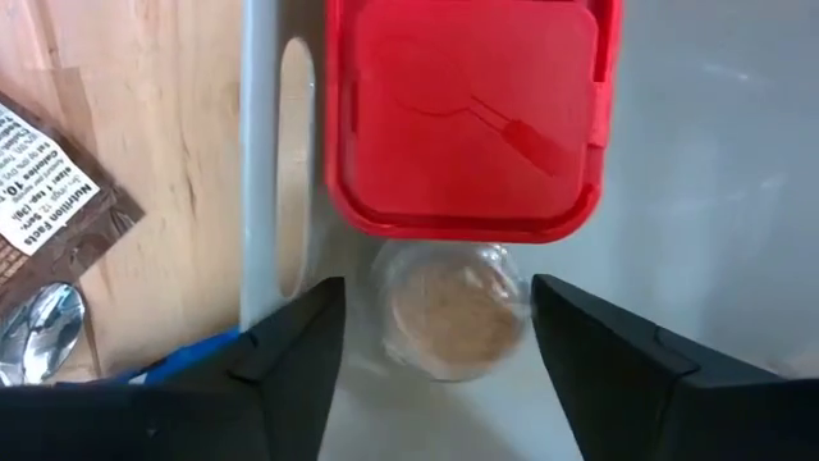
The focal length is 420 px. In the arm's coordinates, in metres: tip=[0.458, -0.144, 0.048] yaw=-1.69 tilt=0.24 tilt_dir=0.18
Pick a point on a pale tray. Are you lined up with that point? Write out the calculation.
Pale tray: pixel (717, 192)
Going straight down, the gripper lands at: (447, 298)
Gap right in the picture ≈ 0.097 m
Gap up in the picture ≈ 0.026 m
Picture right, in the arm's axes = (cos(yaw), sin(yaw)) = (cos(-1.69), sin(-1.69)) = (-0.119, -0.993)
Picture up, in the arm's axes = (-sin(yaw), cos(yaw)) = (0.993, -0.119)
Move = gap right · picture right + gap up · picture up = 0.097 · (-0.119, -0.993) + 0.026 · (0.993, -0.119) = (0.014, -0.099) m
Target = tip + move = (0.458, -0.144) + (0.014, -0.099) = (0.472, -0.243) m
Distance to move = √(0.014² + (-0.099)²) = 0.100 m
Lined up (within 0.02 m)? 0.100 ≥ 0.02, so no
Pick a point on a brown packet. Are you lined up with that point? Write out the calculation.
Brown packet: pixel (58, 192)
Going straight down, the gripper lands at: (447, 298)
Gap right in the picture ≈ -0.147 m
Gap up in the picture ≈ 0.026 m
Picture right, in the arm's axes = (cos(yaw), sin(yaw)) = (cos(-1.69), sin(-1.69)) = (-0.119, -0.993)
Picture up, in the arm's axes = (-sin(yaw), cos(yaw)) = (0.993, -0.119)
Move = gap right · picture right + gap up · picture up = -0.147 · (-0.119, -0.993) + 0.026 · (0.993, -0.119) = (0.043, 0.143) m
Target = tip + move = (0.458, -0.144) + (0.043, 0.143) = (0.501, -0.001) m
Distance to move = √(0.043² + 0.143²) = 0.149 m
Lined up (within 0.02 m)? 0.149 ≥ 0.02, so no
